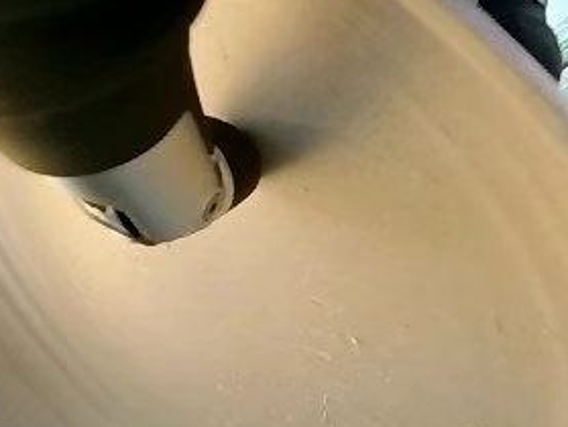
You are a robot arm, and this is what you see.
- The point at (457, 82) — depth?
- Its depth is about 7.7 cm.
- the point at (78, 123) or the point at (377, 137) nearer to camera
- The point at (78, 123).
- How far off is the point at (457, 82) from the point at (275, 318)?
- I get 8.3 cm.
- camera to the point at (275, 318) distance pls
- About 14.7 cm from the camera.
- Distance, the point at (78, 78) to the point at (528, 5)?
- Just about 10.0 cm.
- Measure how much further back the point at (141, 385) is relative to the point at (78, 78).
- Depth difference is 13.5 cm.
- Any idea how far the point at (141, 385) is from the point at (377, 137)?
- I'd say 13.2 cm.
